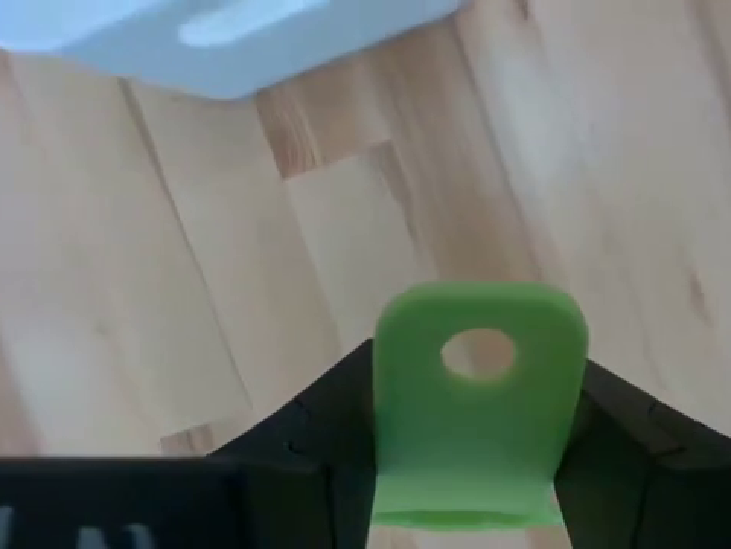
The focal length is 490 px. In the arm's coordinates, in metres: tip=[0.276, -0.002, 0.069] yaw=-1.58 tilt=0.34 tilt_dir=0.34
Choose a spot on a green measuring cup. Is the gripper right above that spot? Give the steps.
Green measuring cup: at (478, 400)
Where the gripper would land: (455, 360)
Offset right in the image: about 0.005 m
Offset up in the image: about 0.000 m
Image right, in the arm's axes = (cos(yaw), sin(yaw)) = (cos(-1.58), sin(-1.58)) = (-0.009, -1.000)
Image up, in the arm's axes = (-sin(yaw), cos(yaw)) = (1.000, -0.009)
Move = offset right * image right + offset up * image up = 0.005 * (-0.009, -1.000) + 0.000 * (1.000, -0.009) = (0.000, -0.005) m
Goal = tip + move = (0.276, -0.002) + (0.000, -0.005) = (0.276, -0.007) m
Length of the move = sqrt(0.000^2 + (-0.005)^2) = 0.005 m
Lined up (within 0.02 m)? 0.005 < 0.02, so yes
